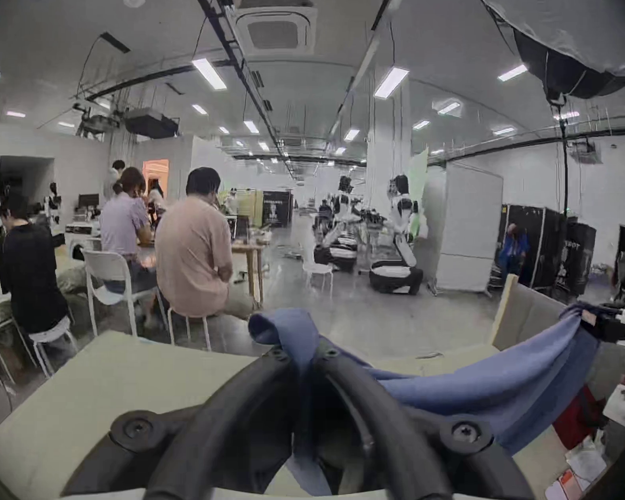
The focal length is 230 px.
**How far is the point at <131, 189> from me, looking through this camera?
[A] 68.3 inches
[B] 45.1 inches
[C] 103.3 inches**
[B] 45.1 inches

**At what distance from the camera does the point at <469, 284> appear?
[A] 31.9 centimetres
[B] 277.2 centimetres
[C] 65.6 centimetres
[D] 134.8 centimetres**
[B] 277.2 centimetres

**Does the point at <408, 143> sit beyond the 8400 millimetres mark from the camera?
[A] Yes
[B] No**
[B] No

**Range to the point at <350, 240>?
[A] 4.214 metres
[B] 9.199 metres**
[A] 4.214 metres

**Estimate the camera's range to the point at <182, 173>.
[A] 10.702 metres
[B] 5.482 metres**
[B] 5.482 metres

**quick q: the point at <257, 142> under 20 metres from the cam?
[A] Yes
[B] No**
[A] Yes

